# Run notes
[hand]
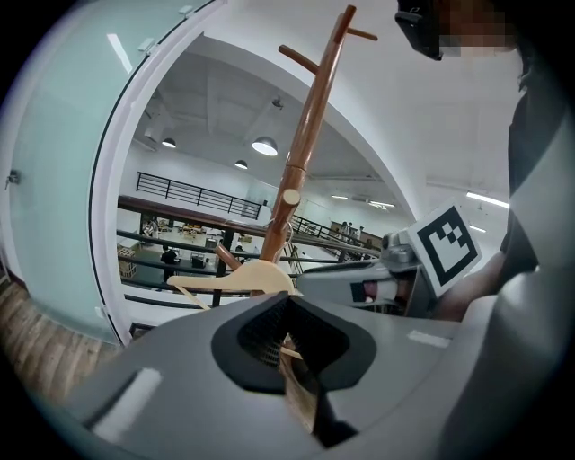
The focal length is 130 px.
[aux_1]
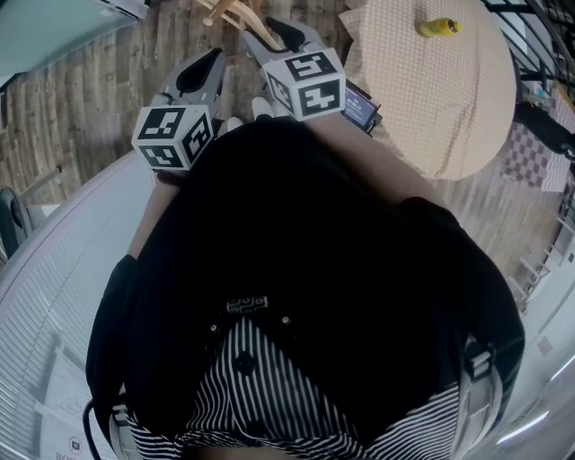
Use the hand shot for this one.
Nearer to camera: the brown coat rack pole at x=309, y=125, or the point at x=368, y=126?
The brown coat rack pole at x=309, y=125.
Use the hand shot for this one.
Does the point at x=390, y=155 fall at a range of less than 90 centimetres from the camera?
No.
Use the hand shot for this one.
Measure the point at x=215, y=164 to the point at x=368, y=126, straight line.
Approximately 620 centimetres.
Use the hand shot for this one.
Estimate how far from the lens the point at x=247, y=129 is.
Approximately 415 centimetres.
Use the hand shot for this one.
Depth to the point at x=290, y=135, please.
Approximately 399 centimetres.
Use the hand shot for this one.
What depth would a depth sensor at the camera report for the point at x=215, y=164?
Approximately 540 centimetres.
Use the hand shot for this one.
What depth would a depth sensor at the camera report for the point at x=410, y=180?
Approximately 227 centimetres.
